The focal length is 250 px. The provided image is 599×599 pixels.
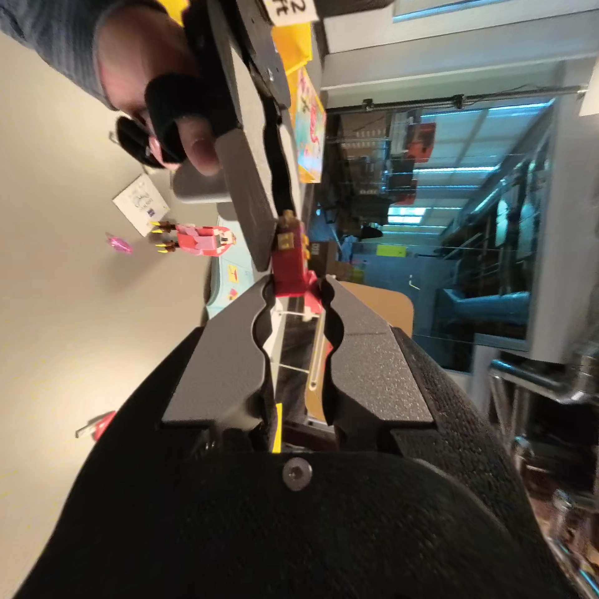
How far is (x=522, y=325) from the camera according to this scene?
3419mm

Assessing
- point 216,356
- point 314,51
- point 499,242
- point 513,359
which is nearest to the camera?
point 216,356

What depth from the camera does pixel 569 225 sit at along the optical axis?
2353 mm

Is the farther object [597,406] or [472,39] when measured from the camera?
[472,39]

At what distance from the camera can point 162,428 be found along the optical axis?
0.062 metres

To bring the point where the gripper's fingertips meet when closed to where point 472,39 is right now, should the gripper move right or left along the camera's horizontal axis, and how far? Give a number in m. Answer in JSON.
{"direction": "right", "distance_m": 1.752}

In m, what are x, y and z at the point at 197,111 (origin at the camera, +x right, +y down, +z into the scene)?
(-0.048, -0.088, 0.118)

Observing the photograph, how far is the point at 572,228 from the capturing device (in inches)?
92.28

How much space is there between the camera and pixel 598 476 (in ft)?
6.727

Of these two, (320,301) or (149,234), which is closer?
(320,301)

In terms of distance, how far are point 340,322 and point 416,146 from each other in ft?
14.898

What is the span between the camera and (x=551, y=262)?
237.4cm

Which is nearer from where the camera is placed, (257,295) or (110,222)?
(257,295)

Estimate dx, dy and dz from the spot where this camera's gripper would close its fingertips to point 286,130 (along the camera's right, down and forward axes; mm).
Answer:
(-9, -100, 16)

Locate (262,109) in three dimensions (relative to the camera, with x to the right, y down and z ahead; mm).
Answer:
(-20, -102, 136)

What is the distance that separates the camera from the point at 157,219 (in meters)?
0.320

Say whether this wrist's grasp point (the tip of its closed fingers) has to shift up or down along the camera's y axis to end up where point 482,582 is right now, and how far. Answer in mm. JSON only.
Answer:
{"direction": "down", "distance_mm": 56}

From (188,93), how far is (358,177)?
4.857m

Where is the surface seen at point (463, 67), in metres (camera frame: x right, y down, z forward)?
(1.667, -2.355, 2.555)

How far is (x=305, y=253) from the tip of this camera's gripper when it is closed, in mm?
22

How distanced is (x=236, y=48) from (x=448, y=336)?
542.5cm

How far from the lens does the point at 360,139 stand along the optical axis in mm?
3467

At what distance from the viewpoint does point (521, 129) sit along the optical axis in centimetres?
379.1

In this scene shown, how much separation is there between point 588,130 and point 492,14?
56.65 inches

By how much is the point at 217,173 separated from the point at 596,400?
348.4 cm

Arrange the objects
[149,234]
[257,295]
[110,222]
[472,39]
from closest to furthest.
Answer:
1. [257,295]
2. [110,222]
3. [149,234]
4. [472,39]

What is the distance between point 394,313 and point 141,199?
57.0 cm
